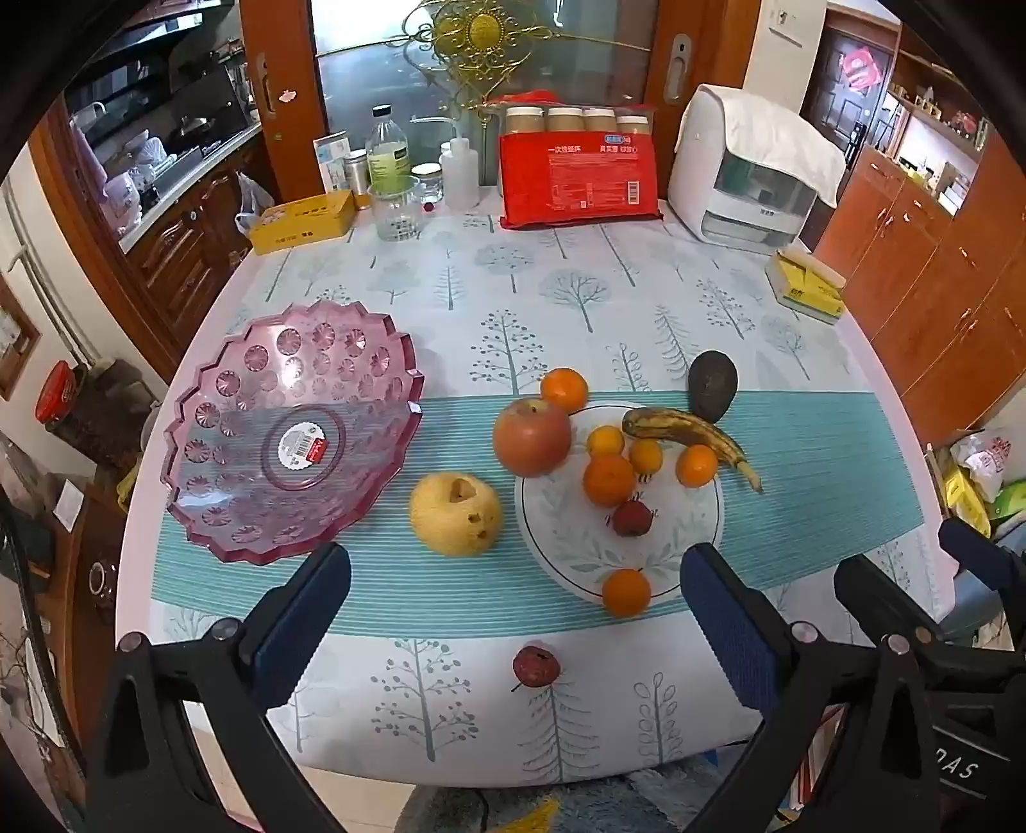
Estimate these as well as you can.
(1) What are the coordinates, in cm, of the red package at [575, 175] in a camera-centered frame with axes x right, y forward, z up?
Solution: (9.8, 49.9, 39.3)
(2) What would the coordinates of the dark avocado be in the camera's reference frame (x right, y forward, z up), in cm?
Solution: (20.7, 36.1, 6.1)
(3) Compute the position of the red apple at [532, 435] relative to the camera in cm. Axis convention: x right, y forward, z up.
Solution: (1.7, 31.3, -0.1)
